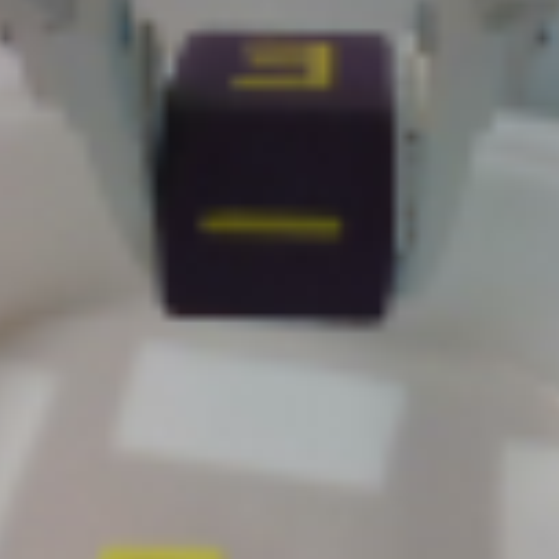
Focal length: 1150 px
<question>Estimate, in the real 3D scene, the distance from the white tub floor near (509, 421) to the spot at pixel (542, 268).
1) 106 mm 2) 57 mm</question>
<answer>2)</answer>
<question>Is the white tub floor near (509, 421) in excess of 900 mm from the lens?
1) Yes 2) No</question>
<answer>2)</answer>
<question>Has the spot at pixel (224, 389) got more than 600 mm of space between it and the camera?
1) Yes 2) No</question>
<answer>2)</answer>
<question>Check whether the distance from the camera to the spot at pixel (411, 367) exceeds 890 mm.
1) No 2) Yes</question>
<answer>1)</answer>
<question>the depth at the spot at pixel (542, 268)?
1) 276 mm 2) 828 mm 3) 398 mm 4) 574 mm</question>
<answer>3)</answer>
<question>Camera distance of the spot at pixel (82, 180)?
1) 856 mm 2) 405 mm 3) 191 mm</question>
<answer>2)</answer>
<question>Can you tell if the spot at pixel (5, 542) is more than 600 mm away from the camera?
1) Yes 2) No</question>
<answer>2)</answer>
